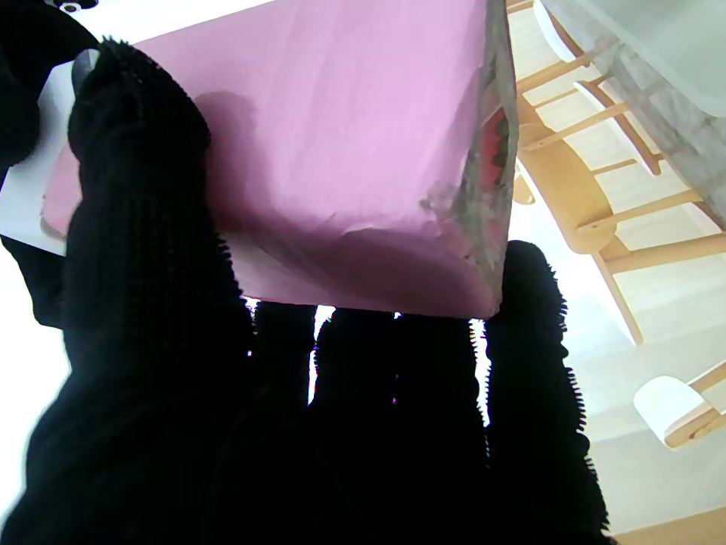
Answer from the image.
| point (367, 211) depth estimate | 72 millimeters |
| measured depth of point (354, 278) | 88 millimeters |
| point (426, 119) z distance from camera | 74 millimeters |
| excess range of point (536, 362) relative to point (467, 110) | 32 millimeters |
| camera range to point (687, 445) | 328 millimeters |
